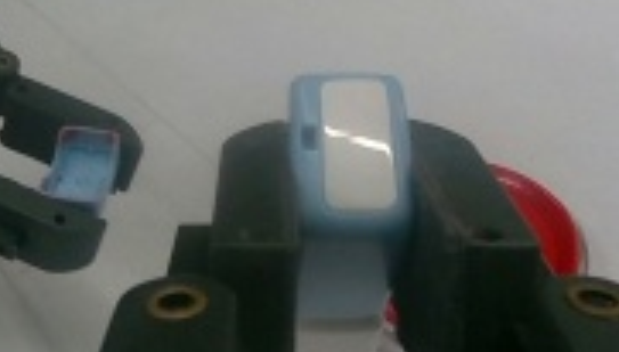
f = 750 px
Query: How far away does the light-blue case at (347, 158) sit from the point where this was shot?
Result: 8 cm from the camera.
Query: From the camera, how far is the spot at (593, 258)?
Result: Depth: 25 cm.
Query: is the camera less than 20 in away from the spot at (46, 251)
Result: yep
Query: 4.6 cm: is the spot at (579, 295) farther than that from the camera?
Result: yep
